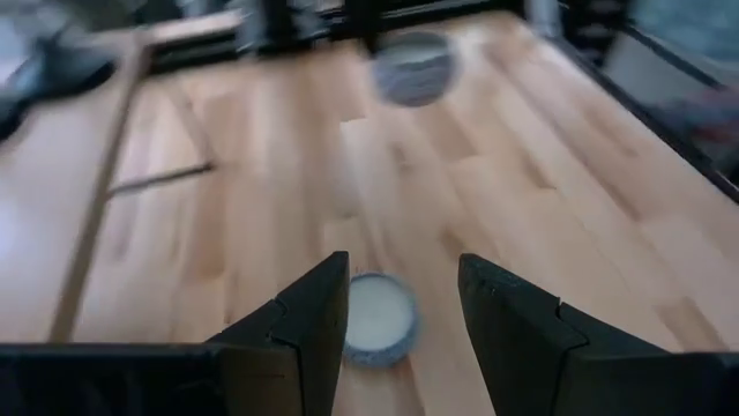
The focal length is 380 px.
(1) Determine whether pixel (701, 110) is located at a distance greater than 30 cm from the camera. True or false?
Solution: true
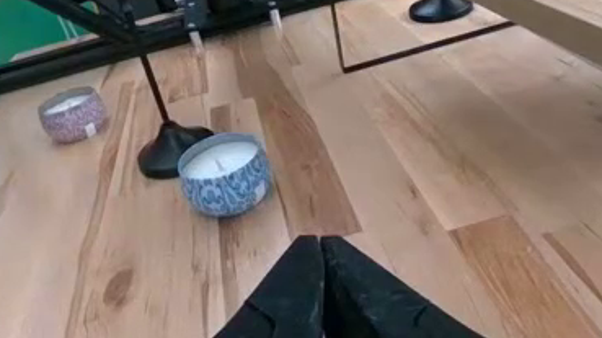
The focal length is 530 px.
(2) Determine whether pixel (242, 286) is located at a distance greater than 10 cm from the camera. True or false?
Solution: true
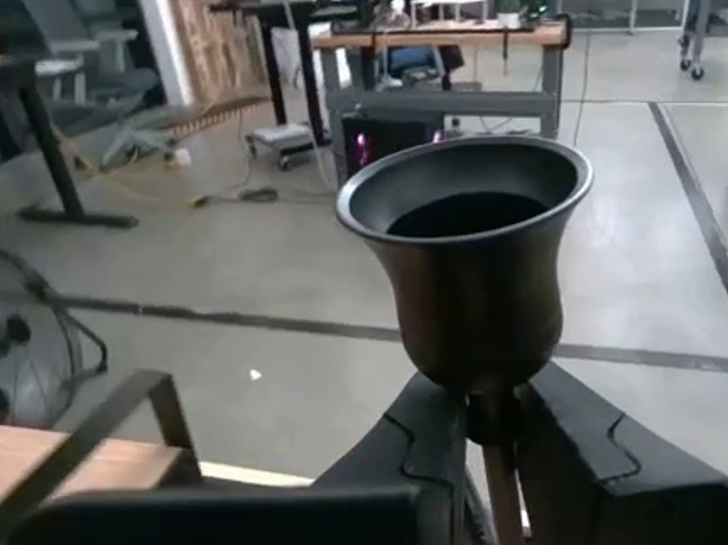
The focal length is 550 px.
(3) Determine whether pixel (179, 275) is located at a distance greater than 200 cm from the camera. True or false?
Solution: true
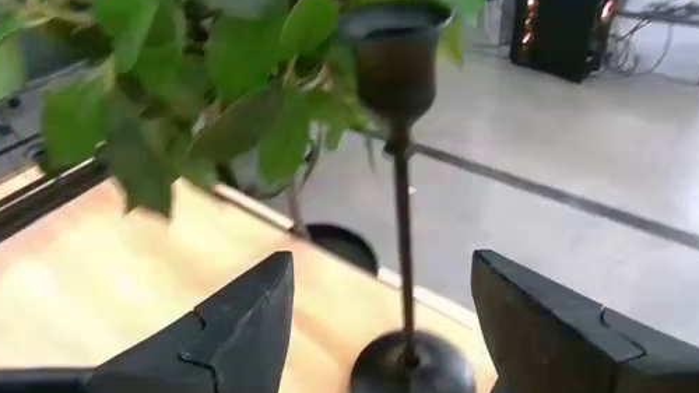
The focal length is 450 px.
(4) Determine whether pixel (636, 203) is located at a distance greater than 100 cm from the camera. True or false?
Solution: true
